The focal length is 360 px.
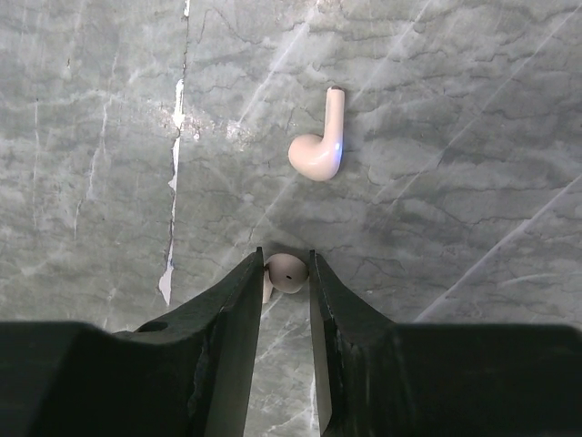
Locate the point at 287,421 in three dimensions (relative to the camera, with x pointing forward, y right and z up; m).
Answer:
(0.197, -0.005, -0.114)

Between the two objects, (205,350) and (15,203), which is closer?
(205,350)

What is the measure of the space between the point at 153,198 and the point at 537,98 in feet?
0.491

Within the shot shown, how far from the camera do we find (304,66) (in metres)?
0.122

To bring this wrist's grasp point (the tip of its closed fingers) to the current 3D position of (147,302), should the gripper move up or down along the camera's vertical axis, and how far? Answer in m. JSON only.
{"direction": "down", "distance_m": 0.026}

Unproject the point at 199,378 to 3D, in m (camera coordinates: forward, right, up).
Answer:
(0.062, -0.017, -0.028)

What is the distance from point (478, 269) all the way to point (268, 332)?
98 millimetres

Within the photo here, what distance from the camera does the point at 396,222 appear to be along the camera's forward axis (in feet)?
0.451

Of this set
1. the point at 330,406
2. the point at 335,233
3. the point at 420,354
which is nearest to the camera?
the point at 420,354

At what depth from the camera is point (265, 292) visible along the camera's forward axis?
0.527ft

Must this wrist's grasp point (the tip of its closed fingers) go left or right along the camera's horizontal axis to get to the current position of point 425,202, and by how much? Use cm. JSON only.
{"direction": "right", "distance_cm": 5.2}

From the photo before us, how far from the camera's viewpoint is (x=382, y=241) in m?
0.142

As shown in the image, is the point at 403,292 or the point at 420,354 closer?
the point at 420,354

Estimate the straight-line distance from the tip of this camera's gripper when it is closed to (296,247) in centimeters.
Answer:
0.8

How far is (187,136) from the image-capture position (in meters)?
0.142

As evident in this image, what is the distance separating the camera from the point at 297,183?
140 mm

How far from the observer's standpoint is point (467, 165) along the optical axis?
0.124 meters

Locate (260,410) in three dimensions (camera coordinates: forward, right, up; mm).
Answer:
(198, -21, -108)

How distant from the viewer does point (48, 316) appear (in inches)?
8.12

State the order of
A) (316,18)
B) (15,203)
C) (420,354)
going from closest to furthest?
1. (420,354)
2. (316,18)
3. (15,203)

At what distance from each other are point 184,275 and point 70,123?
0.083 m

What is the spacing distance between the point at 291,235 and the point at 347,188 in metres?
0.032

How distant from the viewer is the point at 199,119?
13.8 cm

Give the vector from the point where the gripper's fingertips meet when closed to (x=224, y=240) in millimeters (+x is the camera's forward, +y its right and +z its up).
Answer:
(9, -27, 8)

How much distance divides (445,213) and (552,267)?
0.146ft

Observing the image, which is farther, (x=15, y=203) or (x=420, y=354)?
(x=15, y=203)

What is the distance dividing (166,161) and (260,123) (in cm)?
4.5
